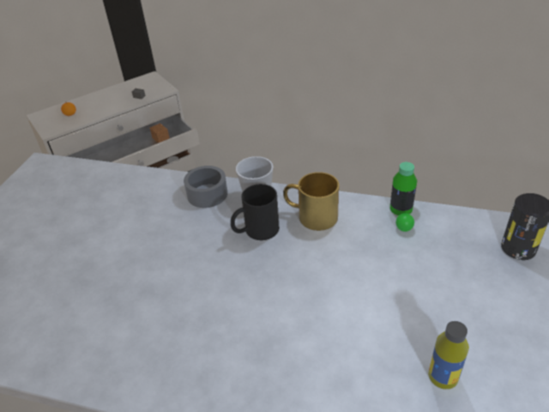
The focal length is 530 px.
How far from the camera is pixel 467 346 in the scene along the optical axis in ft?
2.56

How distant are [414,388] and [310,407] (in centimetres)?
17.0

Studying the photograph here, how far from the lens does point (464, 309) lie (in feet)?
3.10

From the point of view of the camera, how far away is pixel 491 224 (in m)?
1.10

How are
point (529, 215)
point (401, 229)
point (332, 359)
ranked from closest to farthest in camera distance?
point (332, 359) → point (529, 215) → point (401, 229)

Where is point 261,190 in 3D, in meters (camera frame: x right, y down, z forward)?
(-0.028, -0.032, 1.107)

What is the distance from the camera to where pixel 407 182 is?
108.2 cm

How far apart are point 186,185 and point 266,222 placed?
0.22m

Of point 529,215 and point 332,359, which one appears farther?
point 529,215

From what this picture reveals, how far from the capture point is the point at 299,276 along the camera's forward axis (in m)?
1.02

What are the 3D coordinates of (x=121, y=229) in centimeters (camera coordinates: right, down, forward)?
(-33.5, 5.2, 115.5)

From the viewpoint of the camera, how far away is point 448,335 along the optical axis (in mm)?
766

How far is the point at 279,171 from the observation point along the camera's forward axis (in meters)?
2.77

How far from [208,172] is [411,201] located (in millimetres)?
466

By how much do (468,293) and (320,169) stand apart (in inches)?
72.01

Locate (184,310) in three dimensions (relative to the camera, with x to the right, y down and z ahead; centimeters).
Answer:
(-16.7, 19.4, 98.0)

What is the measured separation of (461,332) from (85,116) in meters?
1.99

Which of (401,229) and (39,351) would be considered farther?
(401,229)

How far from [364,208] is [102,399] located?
64.8cm

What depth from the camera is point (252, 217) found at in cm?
106.7

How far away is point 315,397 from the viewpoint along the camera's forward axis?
83.5 cm

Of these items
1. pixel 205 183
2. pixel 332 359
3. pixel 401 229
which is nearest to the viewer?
pixel 332 359
